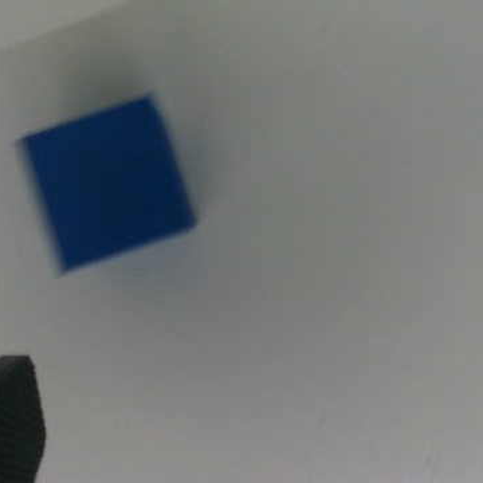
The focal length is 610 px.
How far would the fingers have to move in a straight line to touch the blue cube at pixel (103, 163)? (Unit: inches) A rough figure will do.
About 5 in.
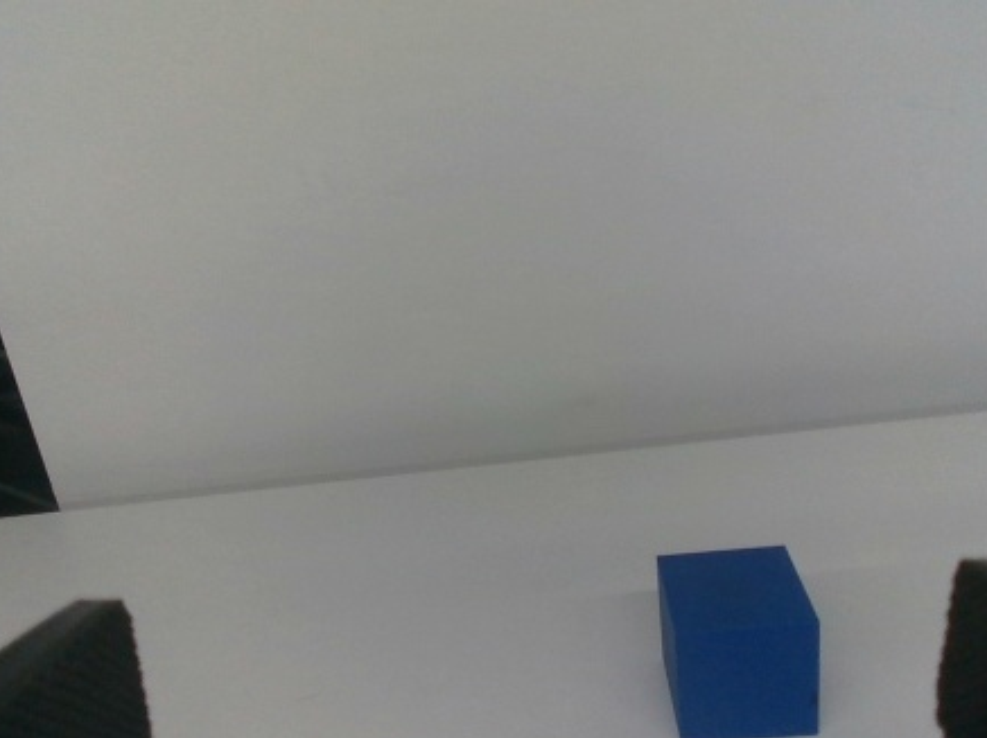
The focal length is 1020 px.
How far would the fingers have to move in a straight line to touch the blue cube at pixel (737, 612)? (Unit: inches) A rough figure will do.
About 10 in.
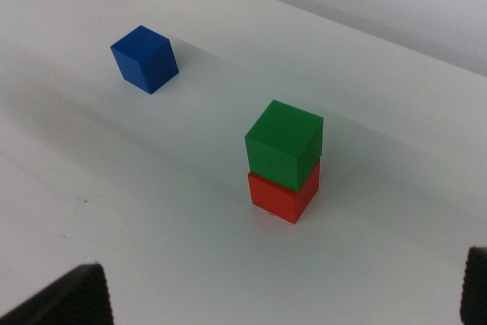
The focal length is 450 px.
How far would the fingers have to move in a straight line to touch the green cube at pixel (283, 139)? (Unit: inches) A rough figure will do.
About 10 in.
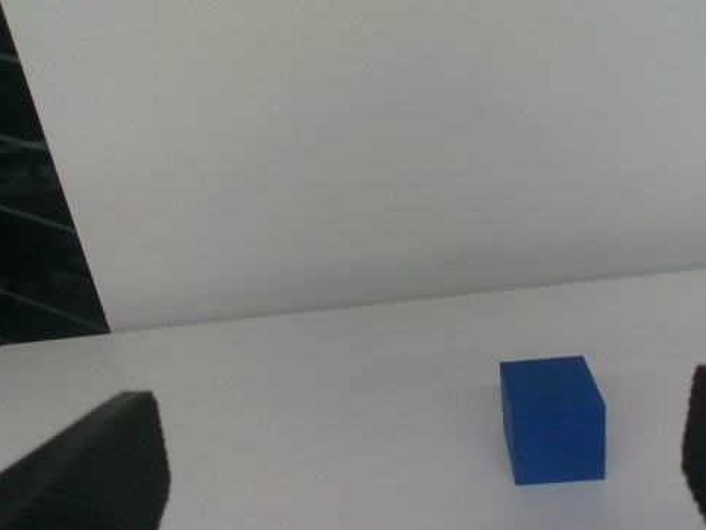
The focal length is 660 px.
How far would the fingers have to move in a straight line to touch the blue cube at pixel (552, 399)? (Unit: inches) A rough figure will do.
About 10 in.
